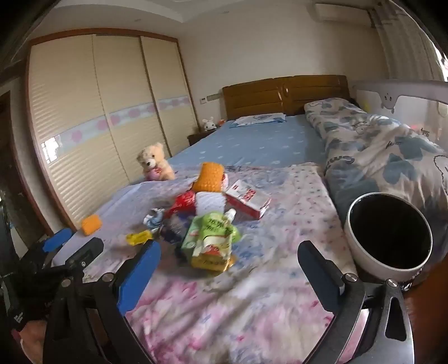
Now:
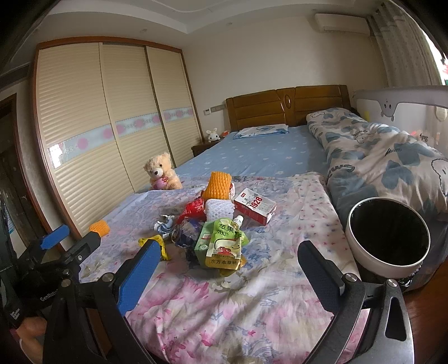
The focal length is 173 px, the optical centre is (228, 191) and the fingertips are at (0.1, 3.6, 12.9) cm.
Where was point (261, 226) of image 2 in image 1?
[254, 221]
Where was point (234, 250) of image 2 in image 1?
[222, 249]
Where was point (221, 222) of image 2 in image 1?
[211, 217]
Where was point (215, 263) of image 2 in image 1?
[202, 264]
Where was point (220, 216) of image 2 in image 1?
[210, 210]
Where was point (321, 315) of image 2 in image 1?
[315, 321]
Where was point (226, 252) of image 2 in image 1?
[214, 251]
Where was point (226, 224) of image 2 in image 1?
[216, 219]
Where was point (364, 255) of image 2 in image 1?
[363, 256]
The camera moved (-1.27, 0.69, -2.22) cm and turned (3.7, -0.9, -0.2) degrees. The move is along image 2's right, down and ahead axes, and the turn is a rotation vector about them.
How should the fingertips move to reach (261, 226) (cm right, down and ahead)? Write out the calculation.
Same point in image 1: (254, 221)
Lens distortion: small
Corrected for the turn = (254, 221) rotated by (-3.7, 0.9, 0.2) degrees = (257, 233)
Parallax in y = 233 − 226 = 7 px, too small to triangulate
Depth by eye ≈ 35.2 cm
Right of the camera ≈ 7.0 cm
Down from the camera ≈ 7.3 cm
Offset = (right, down, depth) − fingertips = (7.0, 7.3, 35.2) − (0.1, 3.6, 12.9) = (6.9, 3.7, 22.3) cm
Between the fingers? no
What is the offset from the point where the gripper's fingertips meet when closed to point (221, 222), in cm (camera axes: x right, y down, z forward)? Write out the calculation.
Same point in image 1: (211, 217)
Lens distortion: small
Corrected for the turn = (211, 217) rotated by (-3.7, 0.9, 0.2) degrees = (213, 228)
Parallax in x = 213 − 221 = -8 px, too small to triangulate
Depth by eye ≈ 31.4 cm
Right of the camera = (x − centre x) × depth / focal length = (221 − 228) × 31.4 / 173 = -1.3 cm
Down from the camera = (y − centre y) × depth / focal length = (222 − 191) × 31.4 / 173 = 5.6 cm
Offset = (right, down, depth) − fingertips = (-1.3, 5.6, 31.4) − (0.1, 3.6, 12.9) = (-1.4, 2.0, 18.5) cm
Between the fingers? no
